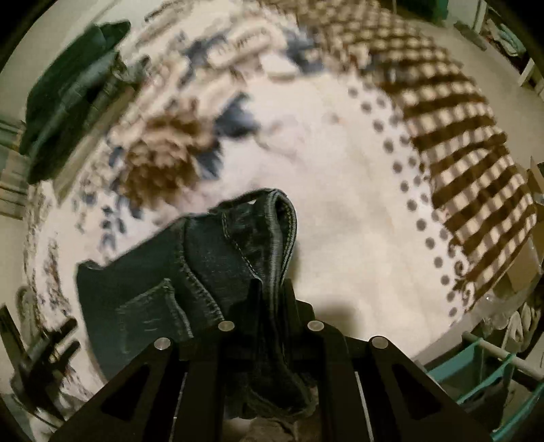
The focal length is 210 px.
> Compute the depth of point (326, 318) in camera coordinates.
In this image, the depth of point (326, 318) is roughly 169 millimeters.
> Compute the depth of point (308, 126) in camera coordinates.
In this image, the depth of point (308, 126) is roughly 181 millimeters.
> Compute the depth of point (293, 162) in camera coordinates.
In this image, the depth of point (293, 162) is roughly 181 millimeters.
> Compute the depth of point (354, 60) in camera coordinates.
In this image, the depth of point (354, 60) is roughly 175 millimeters.
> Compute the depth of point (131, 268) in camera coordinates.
In this image, the depth of point (131, 268) is roughly 206 millimeters.
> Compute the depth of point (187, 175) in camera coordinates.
In this image, the depth of point (187, 175) is roughly 204 millimeters.
